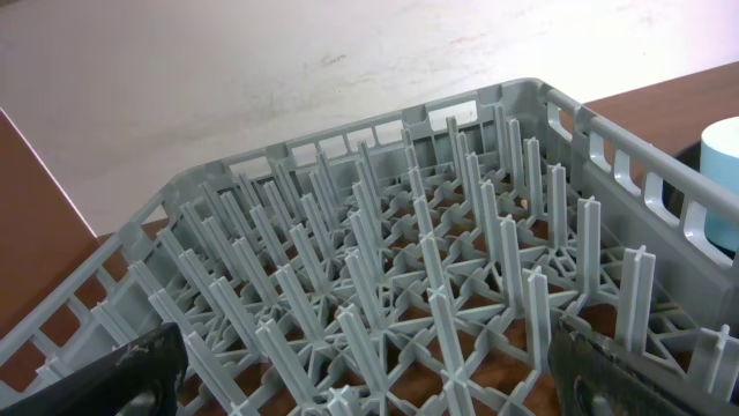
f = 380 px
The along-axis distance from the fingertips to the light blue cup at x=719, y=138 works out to 19.0 centimeters.
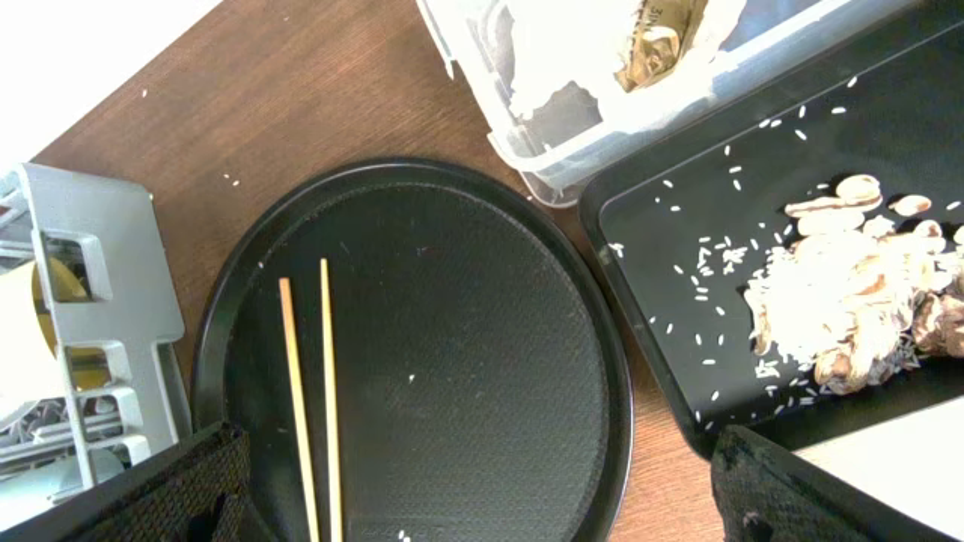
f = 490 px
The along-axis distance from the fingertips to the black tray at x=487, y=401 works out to 20.9 centimeters.
